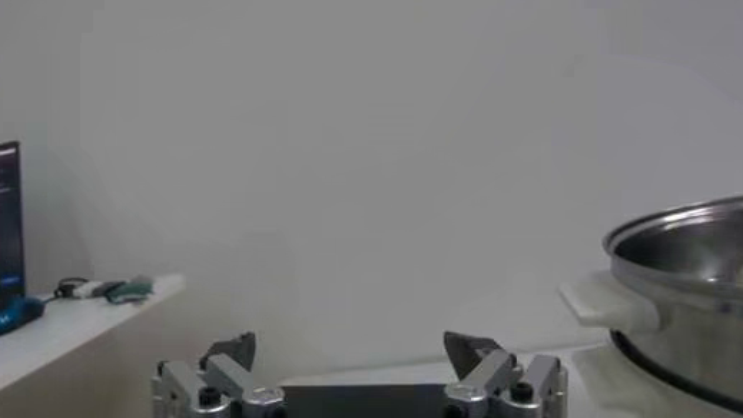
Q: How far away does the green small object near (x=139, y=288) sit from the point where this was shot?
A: 591 mm.
